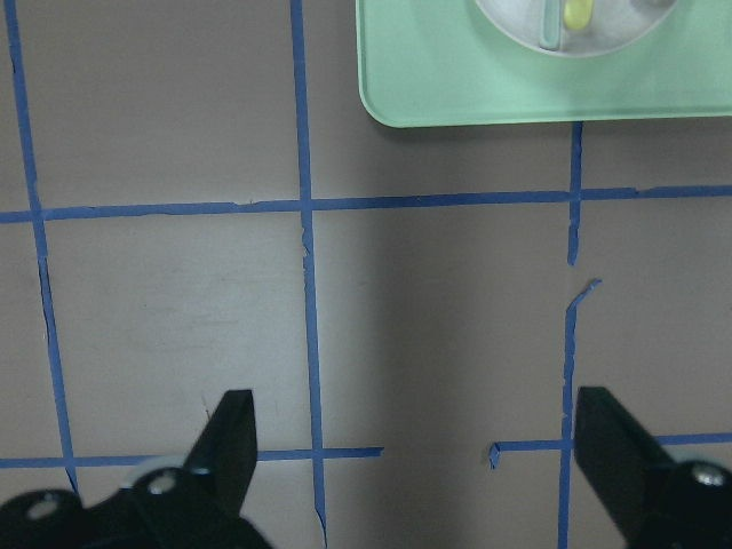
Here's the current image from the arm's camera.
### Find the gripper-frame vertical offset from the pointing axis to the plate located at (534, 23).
7.3 in up

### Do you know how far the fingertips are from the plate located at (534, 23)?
approximately 16.0 in

